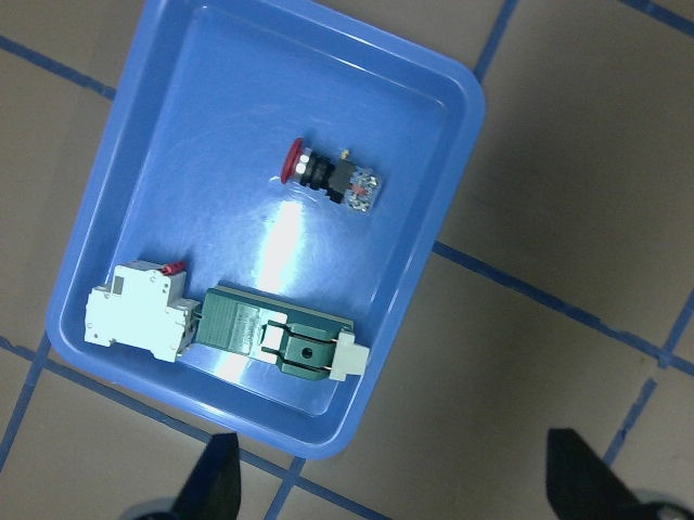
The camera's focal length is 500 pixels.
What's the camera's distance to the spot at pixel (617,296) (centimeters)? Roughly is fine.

Maybe 42 cm.

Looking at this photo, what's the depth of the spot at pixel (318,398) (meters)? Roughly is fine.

0.43 m.

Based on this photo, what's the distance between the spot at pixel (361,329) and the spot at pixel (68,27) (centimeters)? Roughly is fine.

Around 34 cm, point to point.

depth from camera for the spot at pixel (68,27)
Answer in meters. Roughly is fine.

Roughly 0.40 m from the viewpoint.

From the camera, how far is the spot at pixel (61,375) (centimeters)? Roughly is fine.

Looks like 44 cm.

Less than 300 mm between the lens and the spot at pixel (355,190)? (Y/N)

N

